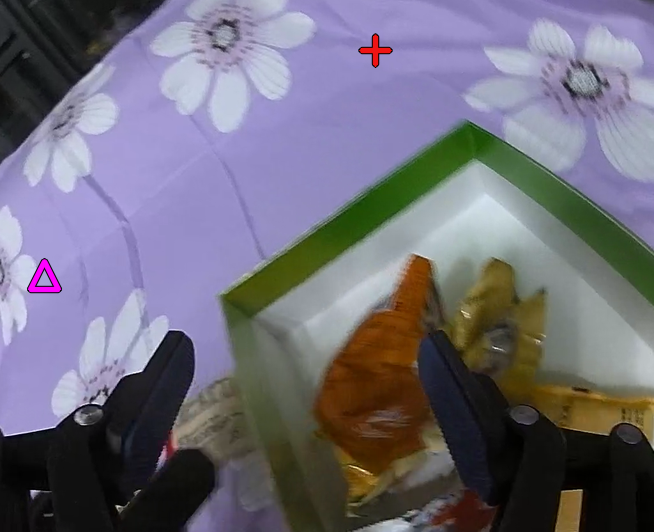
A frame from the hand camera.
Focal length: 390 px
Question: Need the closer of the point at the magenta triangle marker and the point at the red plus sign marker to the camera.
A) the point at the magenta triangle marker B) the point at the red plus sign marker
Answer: B) the point at the red plus sign marker

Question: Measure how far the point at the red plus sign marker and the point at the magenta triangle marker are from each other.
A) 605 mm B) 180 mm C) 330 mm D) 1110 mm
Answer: A) 605 mm

